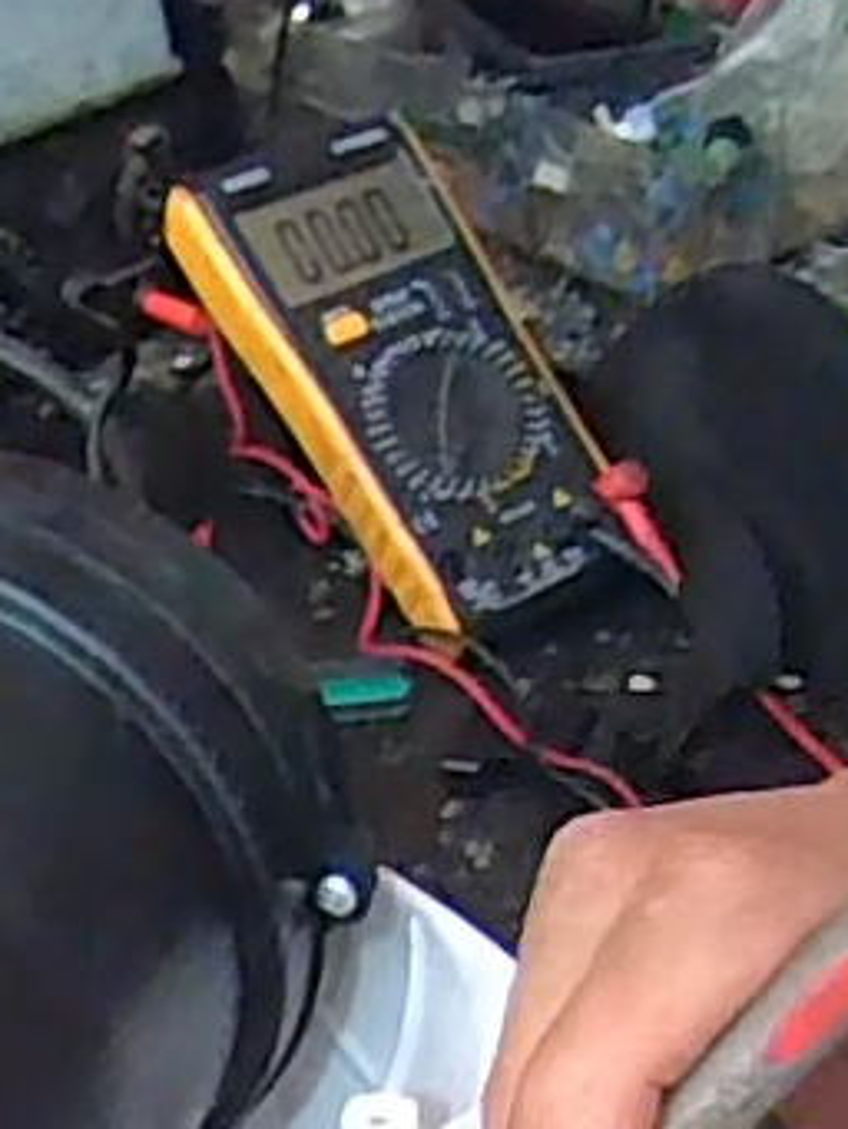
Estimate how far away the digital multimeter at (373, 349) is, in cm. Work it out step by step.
Edges: (265, 151), (537, 604)
True size ≈ 16.4 cm
Size in pixels = √((537 − 265)² + (604 − 151)²) = 528 px
Focal length ≈ 1890 px
Depth = focal length × true size / size in pixels = 1890 × 16.4 / 528 = 58.7 cm
